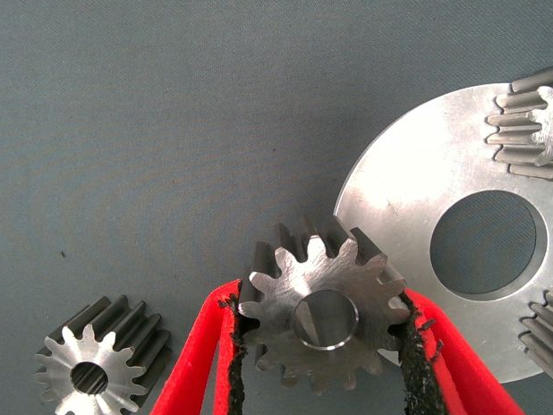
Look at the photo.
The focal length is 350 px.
The larger gear at 321,317 or the plate at 404,199, which one's closer? Answer: The larger gear
how about the point at 455,114, is it farther than 0.07 m from the camera
(Y/N) Answer: Y
need distance the plate at 404,199 to the larger gear at 321,317 Answer: 0.08 m
